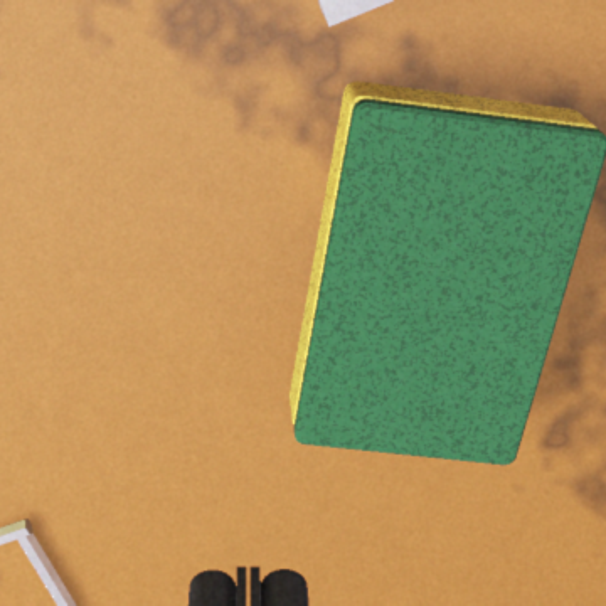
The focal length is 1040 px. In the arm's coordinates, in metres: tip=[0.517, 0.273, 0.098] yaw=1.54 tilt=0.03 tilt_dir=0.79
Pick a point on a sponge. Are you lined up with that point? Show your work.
Sponge: pixel (440, 271)
Going straight down, the gripper lands at: (236, 278)
Offset right in the image ~ 0.054 m
Offset up in the image ~ 0.012 m
Image right, in the arm's axes = (cos(yaw), sin(yaw)) = (cos(1.54), sin(1.54)) = (0.031, 1.000)
Image up, in the arm's axes = (-sin(yaw), cos(yaw)) = (-1.000, 0.031)
Move = offset right * image right + offset up * image up = 0.054 * (0.031, 1.000) + 0.012 * (-1.000, 0.031) = (-0.010, 0.054) m
New position = tip + move = (0.517, 0.273) + (-0.010, 0.054) = (0.507, 0.327) m
Length of the move = sqrt((-0.010)**2 + 0.054**2) = 0.055 m
Lined up (within 0.02 m)? 0.055 >= 0.02, so no
